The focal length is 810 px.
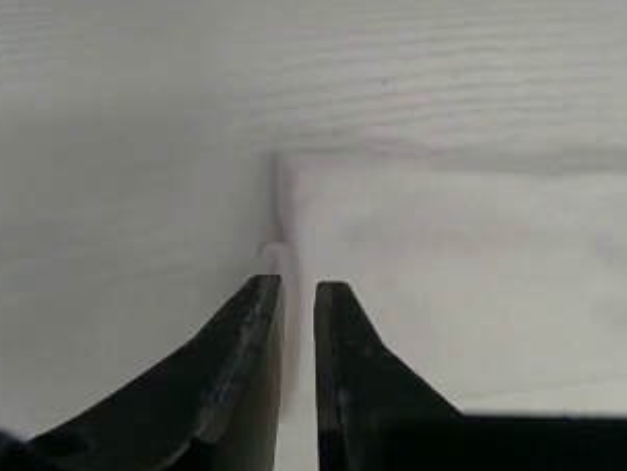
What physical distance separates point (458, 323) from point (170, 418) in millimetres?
166

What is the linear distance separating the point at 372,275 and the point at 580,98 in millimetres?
85

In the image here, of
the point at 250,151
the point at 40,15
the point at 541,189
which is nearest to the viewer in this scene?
the point at 40,15

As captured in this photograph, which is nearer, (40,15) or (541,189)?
(40,15)

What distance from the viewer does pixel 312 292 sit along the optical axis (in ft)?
0.72

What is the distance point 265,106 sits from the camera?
0.21 m

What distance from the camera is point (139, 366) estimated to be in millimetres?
207

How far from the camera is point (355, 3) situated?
0.696 ft

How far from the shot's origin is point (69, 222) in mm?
195

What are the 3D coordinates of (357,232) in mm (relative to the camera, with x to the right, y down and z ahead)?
(12, -1, 223)

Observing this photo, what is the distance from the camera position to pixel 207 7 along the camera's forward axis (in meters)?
0.20

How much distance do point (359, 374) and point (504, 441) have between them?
63 millimetres

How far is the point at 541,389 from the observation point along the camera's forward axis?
0.25 meters

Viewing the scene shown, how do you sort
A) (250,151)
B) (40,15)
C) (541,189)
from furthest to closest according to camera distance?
1. (541,189)
2. (250,151)
3. (40,15)

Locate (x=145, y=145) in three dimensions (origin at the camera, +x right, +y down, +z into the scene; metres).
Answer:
(-0.041, -0.022, 0.198)

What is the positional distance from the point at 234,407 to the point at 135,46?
0.404 feet

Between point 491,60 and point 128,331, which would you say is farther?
point 491,60

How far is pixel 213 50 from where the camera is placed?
0.20m

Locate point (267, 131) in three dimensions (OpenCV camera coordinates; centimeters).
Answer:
(-1.2, -2.7, 20.9)

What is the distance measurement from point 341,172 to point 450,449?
0.18 m

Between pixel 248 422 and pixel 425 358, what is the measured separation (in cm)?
13.1

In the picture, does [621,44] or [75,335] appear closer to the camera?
[75,335]

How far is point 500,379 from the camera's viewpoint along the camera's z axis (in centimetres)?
24.8
